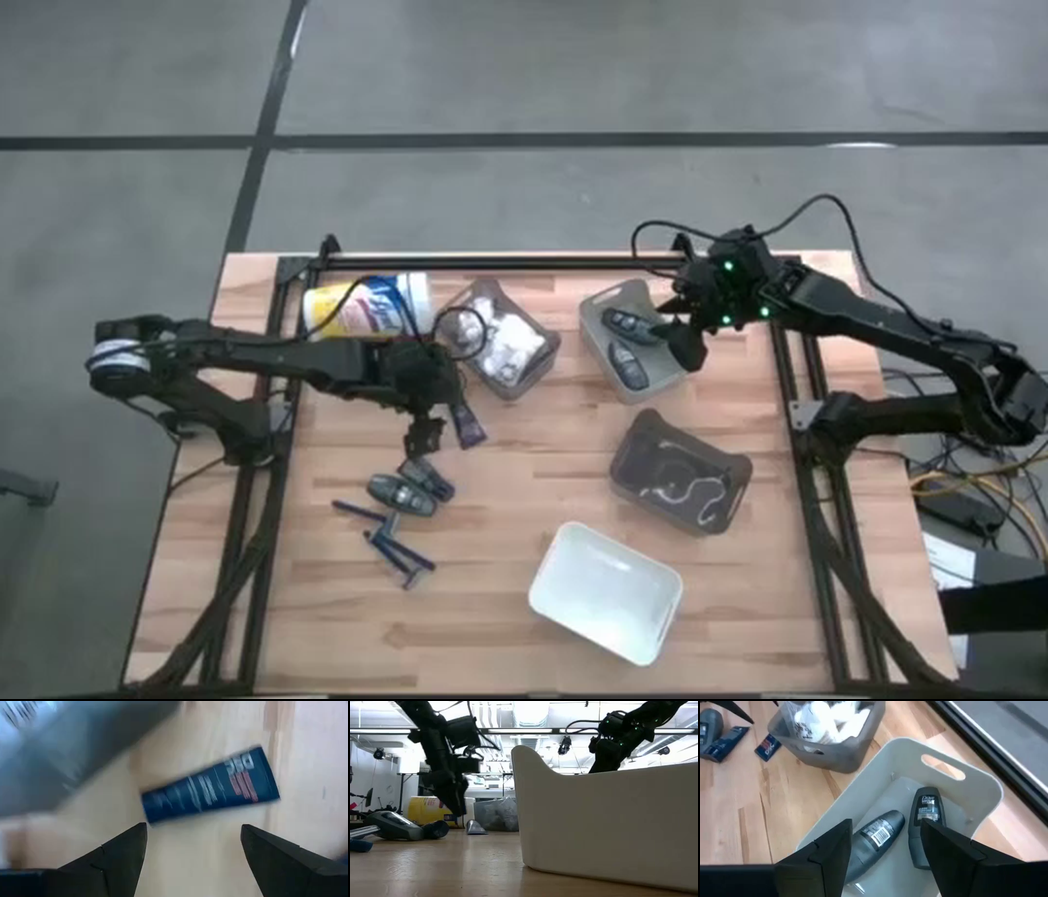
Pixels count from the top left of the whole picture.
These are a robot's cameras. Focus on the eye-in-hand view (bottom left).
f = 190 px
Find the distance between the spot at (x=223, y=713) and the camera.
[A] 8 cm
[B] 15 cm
B
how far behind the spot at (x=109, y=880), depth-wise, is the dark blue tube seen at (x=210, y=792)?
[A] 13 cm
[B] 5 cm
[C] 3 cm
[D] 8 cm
D
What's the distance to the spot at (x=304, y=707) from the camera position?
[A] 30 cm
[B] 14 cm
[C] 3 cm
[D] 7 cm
B
